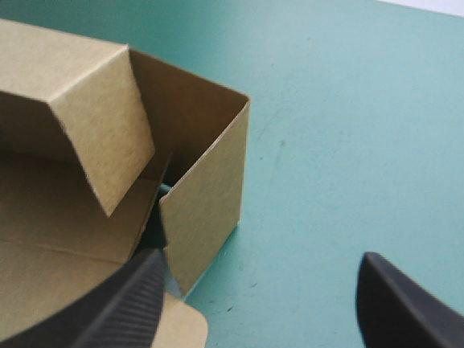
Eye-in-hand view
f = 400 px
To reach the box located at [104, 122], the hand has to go left.
